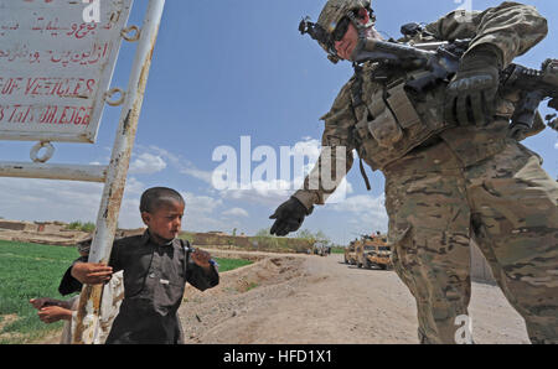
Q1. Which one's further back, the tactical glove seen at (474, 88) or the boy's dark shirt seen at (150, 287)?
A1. I think the boy's dark shirt.

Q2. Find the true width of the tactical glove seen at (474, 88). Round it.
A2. 0.12 m or so.

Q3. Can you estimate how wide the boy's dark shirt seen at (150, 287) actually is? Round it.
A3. About 0.32 m, judging by the image.

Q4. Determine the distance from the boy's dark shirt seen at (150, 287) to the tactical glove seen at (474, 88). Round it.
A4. It's about 1.05 m.

